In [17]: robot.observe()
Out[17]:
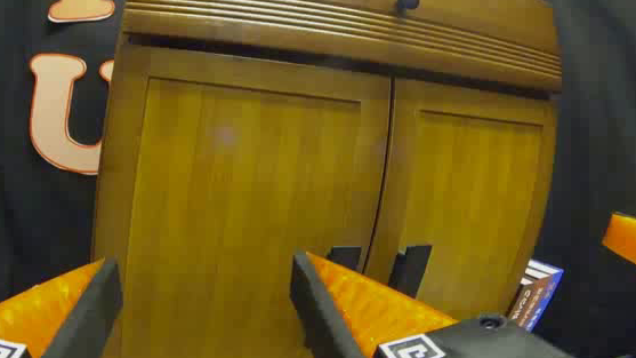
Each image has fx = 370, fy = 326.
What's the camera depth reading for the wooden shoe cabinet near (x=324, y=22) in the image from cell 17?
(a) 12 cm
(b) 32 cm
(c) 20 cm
b
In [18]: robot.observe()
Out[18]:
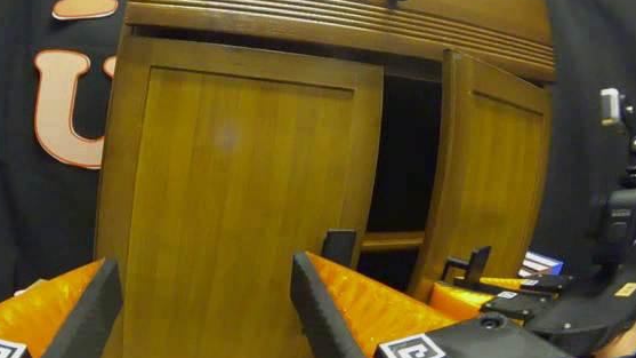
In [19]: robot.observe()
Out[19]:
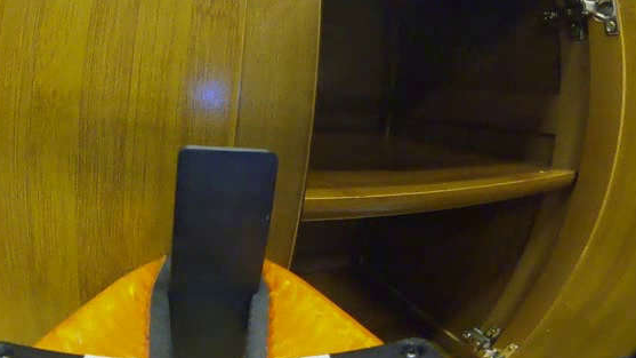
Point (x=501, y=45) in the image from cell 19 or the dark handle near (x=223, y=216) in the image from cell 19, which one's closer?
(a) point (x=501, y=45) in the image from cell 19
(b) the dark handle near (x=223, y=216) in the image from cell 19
b
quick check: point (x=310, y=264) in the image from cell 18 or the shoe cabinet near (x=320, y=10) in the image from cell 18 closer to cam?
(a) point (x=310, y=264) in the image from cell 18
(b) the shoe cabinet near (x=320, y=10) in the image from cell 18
a
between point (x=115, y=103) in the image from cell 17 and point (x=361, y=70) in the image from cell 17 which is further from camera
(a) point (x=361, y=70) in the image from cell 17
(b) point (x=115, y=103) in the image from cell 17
a
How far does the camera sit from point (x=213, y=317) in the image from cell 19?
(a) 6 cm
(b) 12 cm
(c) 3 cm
b
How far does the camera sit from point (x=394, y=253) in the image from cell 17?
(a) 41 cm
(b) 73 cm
a
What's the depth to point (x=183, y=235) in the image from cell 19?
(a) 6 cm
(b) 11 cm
b
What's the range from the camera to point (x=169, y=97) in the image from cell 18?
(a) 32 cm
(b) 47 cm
a
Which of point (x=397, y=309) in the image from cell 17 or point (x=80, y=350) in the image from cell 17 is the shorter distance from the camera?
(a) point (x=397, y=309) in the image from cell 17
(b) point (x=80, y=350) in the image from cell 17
b
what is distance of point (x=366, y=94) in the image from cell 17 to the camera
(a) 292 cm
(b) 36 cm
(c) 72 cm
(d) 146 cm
b
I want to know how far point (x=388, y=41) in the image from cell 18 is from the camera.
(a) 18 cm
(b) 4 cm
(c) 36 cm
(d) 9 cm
c
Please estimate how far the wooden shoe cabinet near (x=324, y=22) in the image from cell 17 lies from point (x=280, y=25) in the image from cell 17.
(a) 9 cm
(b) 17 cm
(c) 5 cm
c
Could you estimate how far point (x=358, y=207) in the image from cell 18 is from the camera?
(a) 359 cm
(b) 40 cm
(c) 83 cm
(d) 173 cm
b
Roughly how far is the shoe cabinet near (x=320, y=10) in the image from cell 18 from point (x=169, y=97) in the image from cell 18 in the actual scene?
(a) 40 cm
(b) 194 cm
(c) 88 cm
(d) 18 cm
d
